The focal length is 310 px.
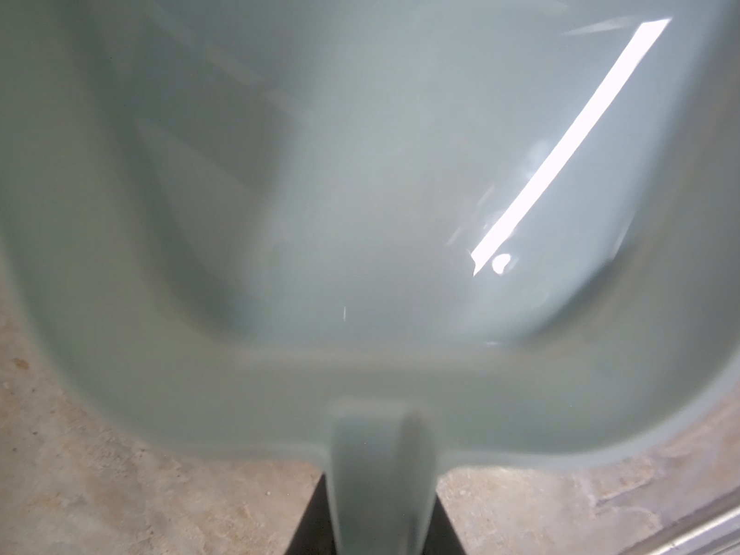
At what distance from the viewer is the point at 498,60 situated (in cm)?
6.4

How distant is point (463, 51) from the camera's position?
64 millimetres

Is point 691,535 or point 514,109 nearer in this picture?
point 514,109

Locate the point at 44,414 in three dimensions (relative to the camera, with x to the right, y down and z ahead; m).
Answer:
(-0.105, 0.041, 0.097)

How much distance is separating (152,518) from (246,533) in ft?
0.122

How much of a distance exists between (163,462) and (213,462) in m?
0.019

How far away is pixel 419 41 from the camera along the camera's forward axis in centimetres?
6.5

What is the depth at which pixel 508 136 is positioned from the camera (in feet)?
0.225

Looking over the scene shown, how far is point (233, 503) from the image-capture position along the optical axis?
4.41 inches

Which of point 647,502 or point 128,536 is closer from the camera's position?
point 647,502

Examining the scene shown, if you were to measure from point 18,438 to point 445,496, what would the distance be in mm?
148

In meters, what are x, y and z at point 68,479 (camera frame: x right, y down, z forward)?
(-0.112, 0.070, 0.110)

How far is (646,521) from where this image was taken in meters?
0.107

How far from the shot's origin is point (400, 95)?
0.225 feet

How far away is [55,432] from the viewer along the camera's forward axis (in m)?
0.100

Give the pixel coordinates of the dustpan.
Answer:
[372,192]

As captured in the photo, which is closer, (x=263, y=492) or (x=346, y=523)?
(x=346, y=523)

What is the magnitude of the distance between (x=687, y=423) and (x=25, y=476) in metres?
0.225
